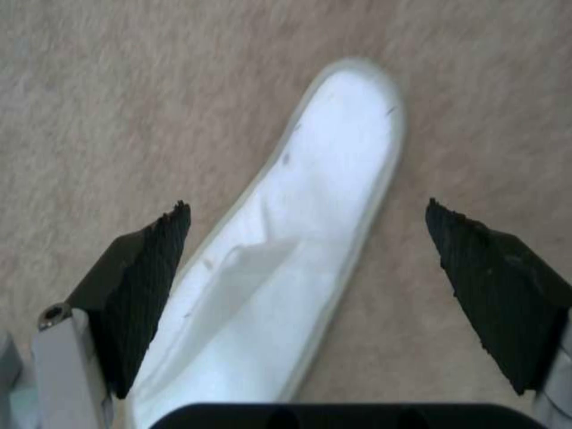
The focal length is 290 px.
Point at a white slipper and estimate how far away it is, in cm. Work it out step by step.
Pixel: (255, 297)
Edges: (215, 228), (344, 286)
Size in pixels = √((344 - 215)² + (286 - 228)²) = 141 px
Real size ≈ 10.7 cm
Depth = focal length · real size / size in pixels = 290 · 10.7 / 141 = 22.0 cm
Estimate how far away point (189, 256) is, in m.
0.241
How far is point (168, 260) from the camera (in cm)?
10.6
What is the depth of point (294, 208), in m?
0.210
